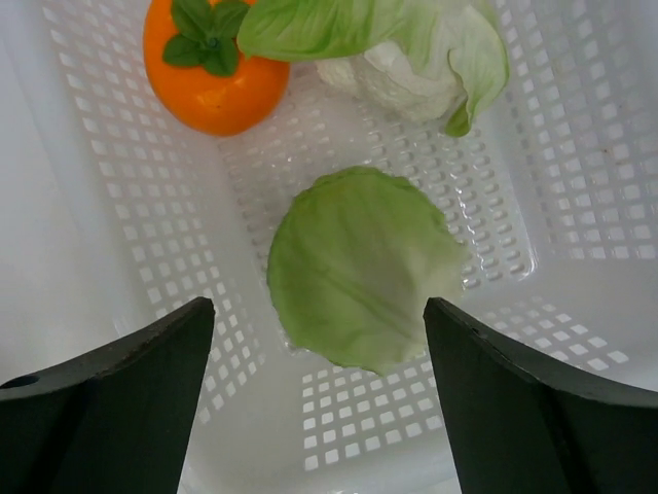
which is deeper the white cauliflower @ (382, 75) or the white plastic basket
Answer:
the white plastic basket
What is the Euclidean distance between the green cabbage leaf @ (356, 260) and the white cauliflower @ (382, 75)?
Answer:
3.5 inches
